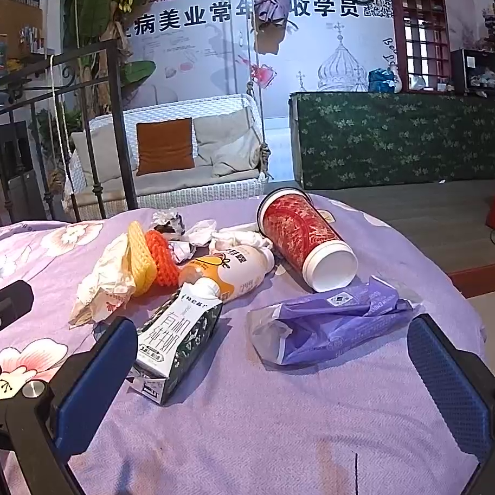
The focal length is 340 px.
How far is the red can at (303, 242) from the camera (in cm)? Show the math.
Physical span ~ 7.1 cm
Opposite edges: (285, 258), (328, 223)
Apparent span = sqrt((328 - 285)**2 + (258 - 223)**2) = 55 px
Depth = focal length * physical span / apparent span = 340 * 7.1 / 55 = 43.9 cm
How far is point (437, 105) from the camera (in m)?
2.411
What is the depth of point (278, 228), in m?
0.466
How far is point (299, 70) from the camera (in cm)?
271.0
